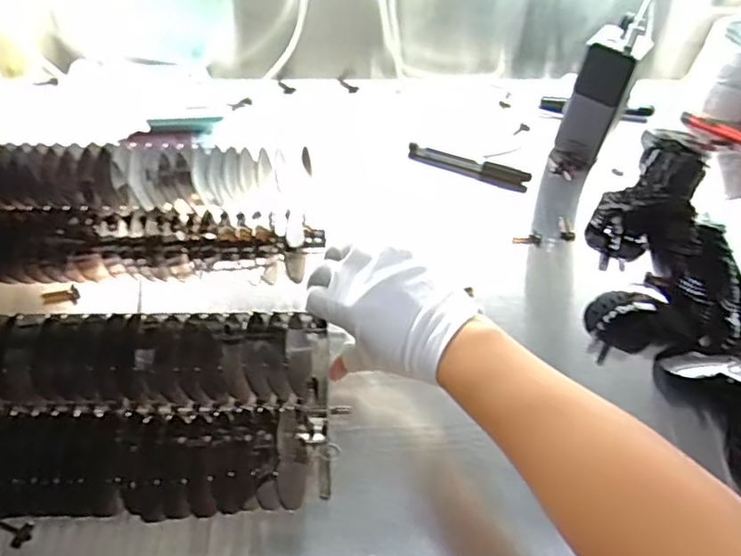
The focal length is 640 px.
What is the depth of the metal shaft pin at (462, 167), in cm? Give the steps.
Endpoints: (408, 146), (526, 184)
True size ≈ 13.5 cm
Size in pixels = √((526 - 408)² + (184 - 146)²) = 124 px
Depth = focal length · true size / size in pixels = 640 · 13.5 / 124 = 69.7 cm
